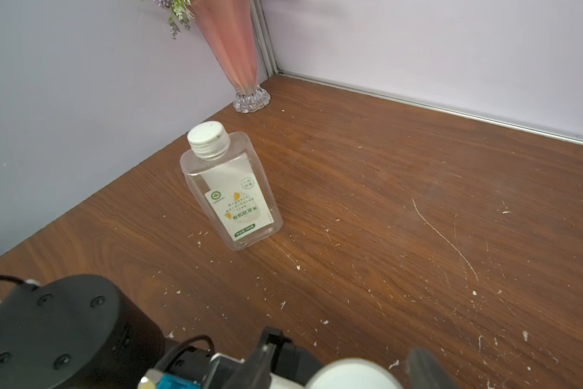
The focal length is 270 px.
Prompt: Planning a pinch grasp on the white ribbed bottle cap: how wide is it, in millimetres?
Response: 41

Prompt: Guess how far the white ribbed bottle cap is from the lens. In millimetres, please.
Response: 297

